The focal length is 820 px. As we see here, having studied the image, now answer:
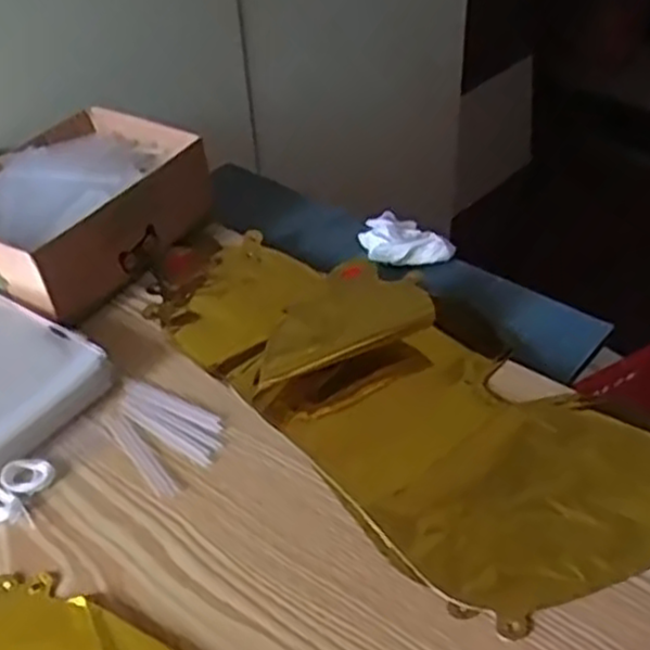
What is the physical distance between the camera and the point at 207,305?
62.0cm

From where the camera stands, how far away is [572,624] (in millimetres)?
408

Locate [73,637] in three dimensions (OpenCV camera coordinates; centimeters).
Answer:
(-12.9, 16.0, 41.0)

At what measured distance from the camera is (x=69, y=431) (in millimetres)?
527

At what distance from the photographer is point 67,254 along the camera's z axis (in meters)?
0.596

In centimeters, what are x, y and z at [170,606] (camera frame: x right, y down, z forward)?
(-8.2, 15.0, 42.8)

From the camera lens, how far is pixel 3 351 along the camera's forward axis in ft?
1.822

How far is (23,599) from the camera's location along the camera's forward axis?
432mm

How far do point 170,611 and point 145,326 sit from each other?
24.2 cm

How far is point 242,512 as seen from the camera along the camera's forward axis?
1.553 feet

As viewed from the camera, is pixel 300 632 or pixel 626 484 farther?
pixel 626 484

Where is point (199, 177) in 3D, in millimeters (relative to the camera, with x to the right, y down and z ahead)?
(-103, -121, 683)

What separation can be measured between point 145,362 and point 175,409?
57mm

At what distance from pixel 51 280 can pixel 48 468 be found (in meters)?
0.148

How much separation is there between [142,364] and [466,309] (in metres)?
0.243

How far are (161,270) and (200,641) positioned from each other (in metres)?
0.330

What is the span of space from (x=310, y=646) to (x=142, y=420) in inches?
7.71

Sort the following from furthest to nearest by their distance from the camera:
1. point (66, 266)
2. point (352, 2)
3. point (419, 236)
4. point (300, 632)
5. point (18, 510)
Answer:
point (352, 2)
point (419, 236)
point (66, 266)
point (18, 510)
point (300, 632)

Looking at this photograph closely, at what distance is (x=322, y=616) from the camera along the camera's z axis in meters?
0.420

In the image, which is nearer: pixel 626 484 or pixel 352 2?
pixel 626 484

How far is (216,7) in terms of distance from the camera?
1007mm

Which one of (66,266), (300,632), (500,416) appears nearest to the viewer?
(300,632)
